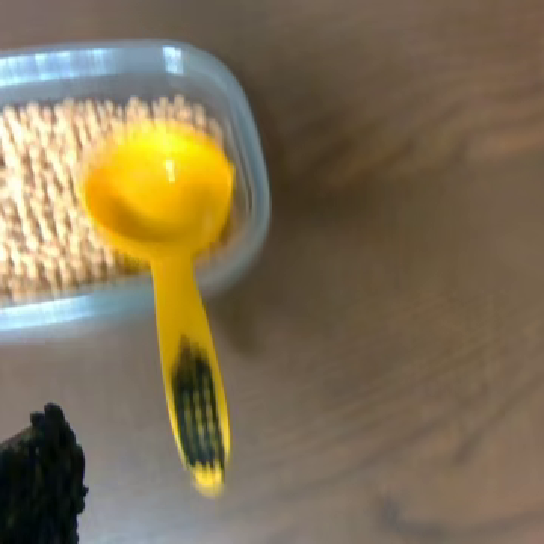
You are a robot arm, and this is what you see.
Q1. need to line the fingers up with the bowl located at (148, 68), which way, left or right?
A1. Left

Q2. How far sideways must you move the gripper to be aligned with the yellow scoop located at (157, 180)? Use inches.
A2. Left: 2.8 in

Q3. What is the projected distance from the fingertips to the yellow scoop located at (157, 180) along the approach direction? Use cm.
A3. Approximately 15.5 cm

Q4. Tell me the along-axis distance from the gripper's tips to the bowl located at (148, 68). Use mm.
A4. Approximately 182 mm

